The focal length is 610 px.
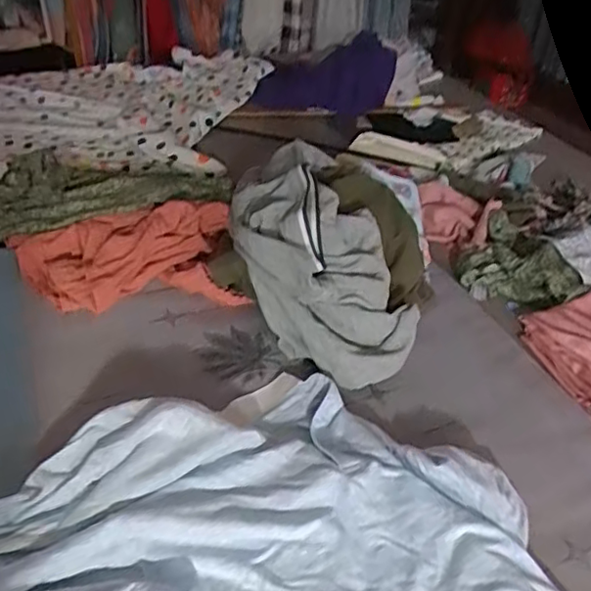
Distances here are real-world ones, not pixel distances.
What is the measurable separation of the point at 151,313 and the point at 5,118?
67.1cm

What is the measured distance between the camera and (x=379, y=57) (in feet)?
4.313

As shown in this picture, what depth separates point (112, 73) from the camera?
1.366 meters

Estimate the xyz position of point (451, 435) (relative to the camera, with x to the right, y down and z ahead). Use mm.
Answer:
(166, 149, 648)

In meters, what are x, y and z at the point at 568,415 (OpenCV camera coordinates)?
(0.295, 0.130, 0.661)

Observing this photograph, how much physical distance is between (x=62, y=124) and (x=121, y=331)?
0.602 meters

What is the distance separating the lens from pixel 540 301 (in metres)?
0.849

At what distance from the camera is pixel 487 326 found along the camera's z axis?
0.767 m

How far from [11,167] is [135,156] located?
0.667 feet

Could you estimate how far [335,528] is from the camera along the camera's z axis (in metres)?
0.538

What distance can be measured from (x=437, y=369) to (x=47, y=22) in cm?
207.5

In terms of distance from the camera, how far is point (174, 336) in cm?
75.1

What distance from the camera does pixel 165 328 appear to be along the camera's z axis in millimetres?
764

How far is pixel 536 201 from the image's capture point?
3.399 ft

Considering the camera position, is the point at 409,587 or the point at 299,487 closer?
the point at 409,587

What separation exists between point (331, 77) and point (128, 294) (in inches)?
28.32

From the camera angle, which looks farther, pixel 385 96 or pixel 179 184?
pixel 385 96

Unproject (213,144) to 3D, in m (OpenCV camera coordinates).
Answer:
(-0.153, -0.283, 1.143)

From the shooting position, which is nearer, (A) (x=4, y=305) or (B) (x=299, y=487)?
(B) (x=299, y=487)

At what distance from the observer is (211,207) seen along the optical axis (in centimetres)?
84.6

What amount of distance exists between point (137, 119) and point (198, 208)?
1.326 ft

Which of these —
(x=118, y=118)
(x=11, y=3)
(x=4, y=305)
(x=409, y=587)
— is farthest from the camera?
(x=11, y=3)

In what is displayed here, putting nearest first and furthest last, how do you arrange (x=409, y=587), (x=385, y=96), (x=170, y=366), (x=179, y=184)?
(x=409, y=587)
(x=170, y=366)
(x=179, y=184)
(x=385, y=96)
